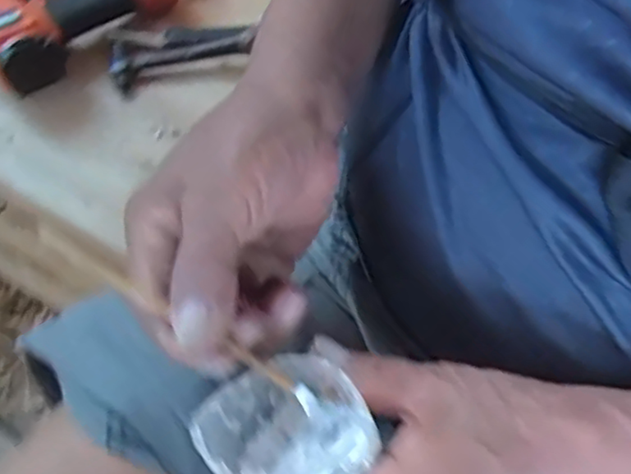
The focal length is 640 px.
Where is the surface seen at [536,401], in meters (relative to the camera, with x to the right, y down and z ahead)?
(0.079, 0.059, 0.231)

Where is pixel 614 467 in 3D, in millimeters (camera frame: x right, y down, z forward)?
(104, 80, 224)

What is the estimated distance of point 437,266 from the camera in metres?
0.287

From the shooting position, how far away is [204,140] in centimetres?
24.9

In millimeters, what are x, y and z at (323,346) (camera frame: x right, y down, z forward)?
(3, 44, 259)

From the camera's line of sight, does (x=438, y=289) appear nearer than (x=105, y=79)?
Yes

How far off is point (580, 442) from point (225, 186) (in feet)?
0.509

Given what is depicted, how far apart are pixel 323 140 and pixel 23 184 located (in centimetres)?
37.9

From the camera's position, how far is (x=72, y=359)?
31.7 cm

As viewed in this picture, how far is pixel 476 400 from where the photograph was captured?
232 millimetres

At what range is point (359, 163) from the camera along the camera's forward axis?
1.068ft

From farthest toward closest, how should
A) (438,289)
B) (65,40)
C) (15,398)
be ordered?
(15,398) → (65,40) → (438,289)

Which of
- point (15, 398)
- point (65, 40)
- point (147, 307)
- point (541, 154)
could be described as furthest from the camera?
point (15, 398)

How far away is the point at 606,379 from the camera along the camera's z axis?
0.843 ft

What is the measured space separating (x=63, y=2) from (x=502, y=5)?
482mm

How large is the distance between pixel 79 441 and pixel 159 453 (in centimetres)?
4.1

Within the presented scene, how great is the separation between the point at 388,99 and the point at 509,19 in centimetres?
10.3

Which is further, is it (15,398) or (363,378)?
(15,398)

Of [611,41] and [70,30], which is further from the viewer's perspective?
[70,30]

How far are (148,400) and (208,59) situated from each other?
38.4 centimetres

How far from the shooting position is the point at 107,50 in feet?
2.009

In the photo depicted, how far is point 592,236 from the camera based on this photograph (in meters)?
0.242

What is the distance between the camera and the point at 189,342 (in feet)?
0.737
